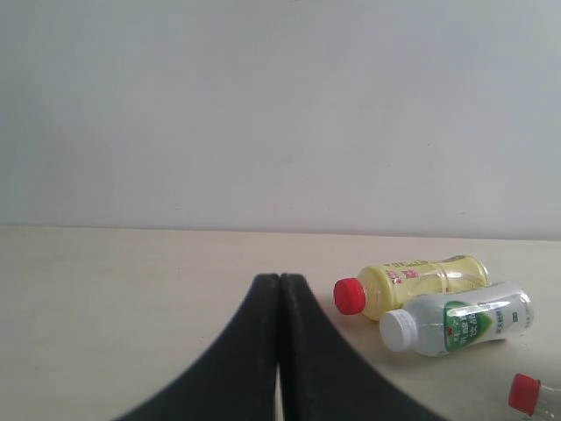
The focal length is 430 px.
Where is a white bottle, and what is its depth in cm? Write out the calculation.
Pixel: (435, 324)
Endpoints: (452, 293), (461, 347)
Apparent span = sqrt((461 - 452)^2 + (347 - 293)^2) = 55 px
Actual span: about 5.5 cm
Depth = focal length * actual span / apparent span = 430 * 5.5 / 55 = 43.0 cm
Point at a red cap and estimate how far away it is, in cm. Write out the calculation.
Pixel: (349, 296)
Endpoints: (349, 278), (349, 314)
Apparent span = 314 - 278 = 36 px
Actual span: about 4.0 cm
Depth = focal length * actual span / apparent span = 430 * 4.0 / 36 = 47.8 cm
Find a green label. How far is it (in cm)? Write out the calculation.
Pixel: (466, 324)
Endpoints: (467, 304), (469, 344)
Apparent span = sqrt((469 - 467)^2 + (344 - 304)^2) = 40 px
Actual span: about 4.1 cm
Depth = focal length * actual span / apparent span = 430 * 4.1 / 40 = 44.1 cm
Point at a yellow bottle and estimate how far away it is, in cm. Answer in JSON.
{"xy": [380, 289], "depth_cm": 48.9}
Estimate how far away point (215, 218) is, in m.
0.712
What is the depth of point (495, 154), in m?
0.749
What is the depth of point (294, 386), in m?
0.074
